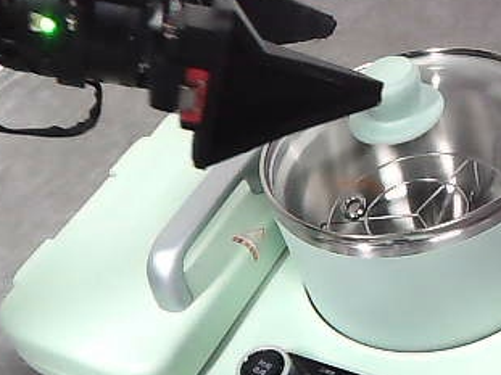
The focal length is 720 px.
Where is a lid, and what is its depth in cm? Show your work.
Pixel: (413, 176)
Opposite edges: (383, 58), (442, 242)
Apparent size = √((442 − 383)² + (242 − 58)²) = 193 px
Physical size ≈ 9.9 cm
Depth = focal length × physical size ÷ apparent size = 720 × 9.9 ÷ 193 = 36.9 cm
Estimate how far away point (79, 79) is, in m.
0.302
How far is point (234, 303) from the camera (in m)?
0.460
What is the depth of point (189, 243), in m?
0.436
